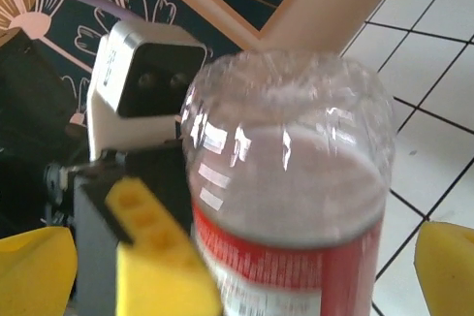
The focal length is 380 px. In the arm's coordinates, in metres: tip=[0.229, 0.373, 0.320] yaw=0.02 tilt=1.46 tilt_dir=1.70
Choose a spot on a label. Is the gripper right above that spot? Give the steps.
Label: pixel (276, 289)
Where the gripper would land: (304, 279)
Error right in the image: about -0.011 m
Error up in the image: about 0.002 m
Image right, in the arm's axes = (cos(yaw), sin(yaw)) = (cos(0.02), sin(0.02)) = (1.000, 0.020)
Image up, in the arm's axes = (-sin(yaw), cos(yaw)) = (-0.020, 1.000)
Move = error right * image right + error up * image up = -0.011 * (1.000, 0.020) + 0.002 * (-0.020, 1.000) = (-0.011, 0.002) m
Goal = tip + move = (0.229, 0.373) + (-0.011, 0.002) = (0.218, 0.375) m
Length of the move = sqrt((-0.011)^2 + 0.002^2) = 0.011 m
Lined up (within 0.02 m)? 0.011 < 0.02, so yes
